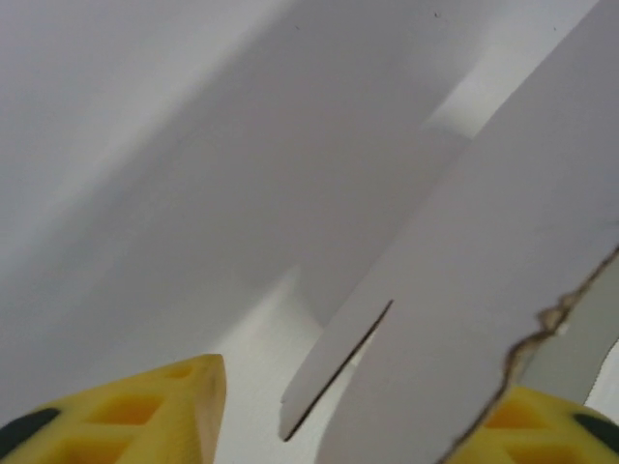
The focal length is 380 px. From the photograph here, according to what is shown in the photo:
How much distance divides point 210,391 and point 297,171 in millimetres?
159

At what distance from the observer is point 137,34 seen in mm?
236

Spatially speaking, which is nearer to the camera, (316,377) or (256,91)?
(316,377)

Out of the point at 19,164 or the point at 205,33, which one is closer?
the point at 19,164

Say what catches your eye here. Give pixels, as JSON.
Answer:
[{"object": "box", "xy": [464, 242]}]

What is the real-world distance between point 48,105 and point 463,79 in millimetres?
257

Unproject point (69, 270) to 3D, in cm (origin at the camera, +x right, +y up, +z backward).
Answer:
(-12.8, -2.1, -20.3)

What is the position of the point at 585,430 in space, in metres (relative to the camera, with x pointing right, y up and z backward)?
(0.043, -0.031, -0.058)

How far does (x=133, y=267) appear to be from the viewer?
0.20 m

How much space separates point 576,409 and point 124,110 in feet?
0.81

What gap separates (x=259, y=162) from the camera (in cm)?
22.3

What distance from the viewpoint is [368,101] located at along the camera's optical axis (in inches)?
9.34

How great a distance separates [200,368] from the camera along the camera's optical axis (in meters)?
0.08

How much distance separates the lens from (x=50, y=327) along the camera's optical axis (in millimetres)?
196

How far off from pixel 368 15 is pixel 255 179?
13.7 cm

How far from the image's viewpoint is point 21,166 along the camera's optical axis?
0.21 meters

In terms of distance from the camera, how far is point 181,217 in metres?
0.21
